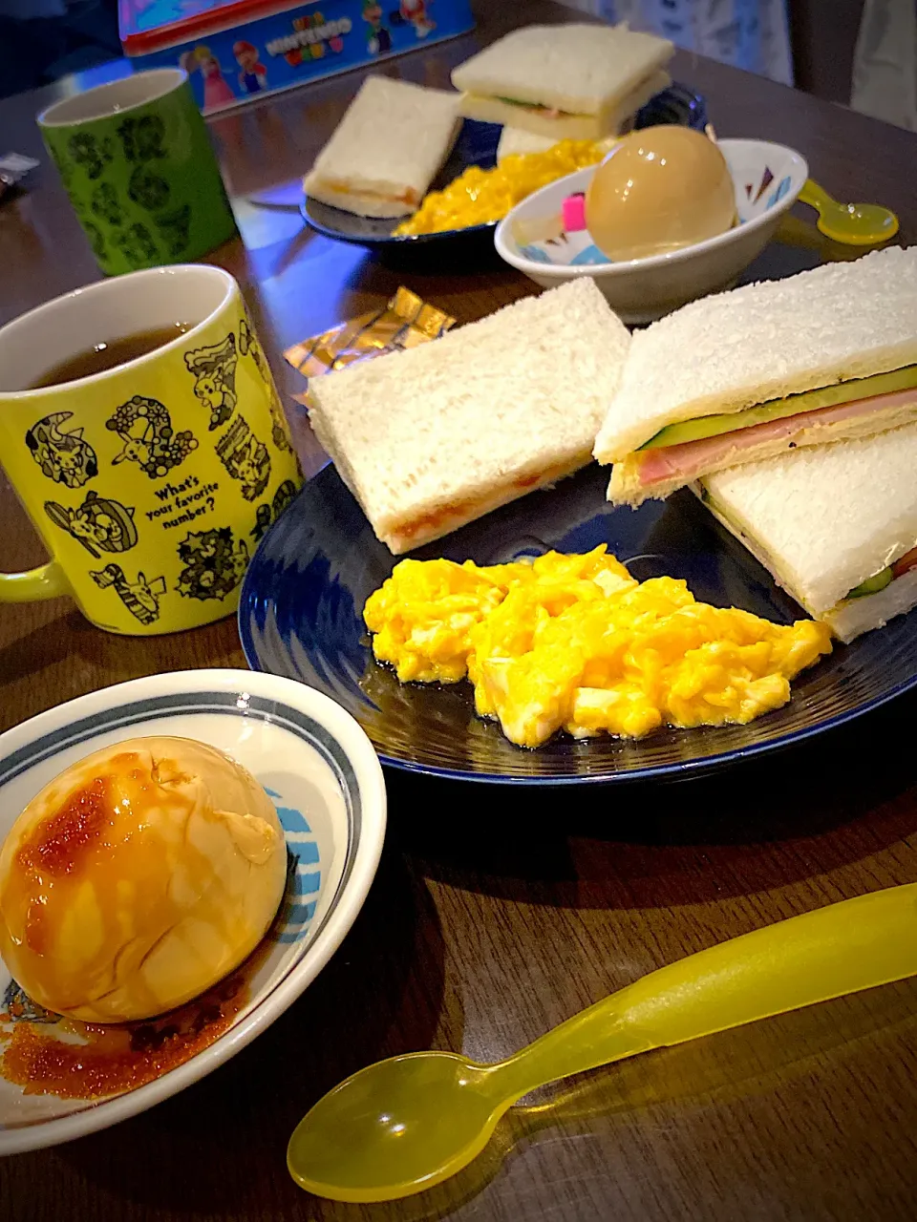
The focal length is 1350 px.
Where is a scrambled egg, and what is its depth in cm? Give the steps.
Position in the image: (584, 646)
Edges: (363, 618), (829, 650)
Size in pixels = sqrt((829 - 363)**2 + (650 - 618)**2) = 467 px
Actual size ~ 12.5 cm
Distance from the camera = focal length * actual size / size in pixels = 1350 * 12.5 / 467 = 36.1 cm
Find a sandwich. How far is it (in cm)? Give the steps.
Position in the image: (471, 414)
Edges: (344, 480), (625, 331)
Size in pixels = sqrt((625 - 344)**2 + (480 - 331)**2) = 318 px
Actual size ~ 11.2 cm
Distance from the camera = focal length * actual size / size in pixels = 1350 * 11.2 / 318 = 47.5 cm
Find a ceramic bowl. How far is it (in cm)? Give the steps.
Position in the image: (682, 266)
Edges: (528, 276), (795, 200)
Size in pixels = sqrt((795 - 528)**2 + (276 - 200)**2) = 278 px
Actual size ~ 10.5 cm
Distance from the camera = focal length * actual size / size in pixels = 1350 * 10.5 / 278 = 51.0 cm
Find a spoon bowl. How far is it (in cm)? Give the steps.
Position in the image: (396, 1128)
Edges: (291, 1169), (489, 1091)
Size in pixels = sqrt((489 - 291)**2 + (1169 - 1091)**2) = 213 px
Actual size ~ 4.7 cm
Distance from the camera = focal length * actual size / size in pixels = 1350 * 4.7 / 213 = 29.8 cm
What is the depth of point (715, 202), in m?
0.51
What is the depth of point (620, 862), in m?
0.34
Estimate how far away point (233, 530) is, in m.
0.42
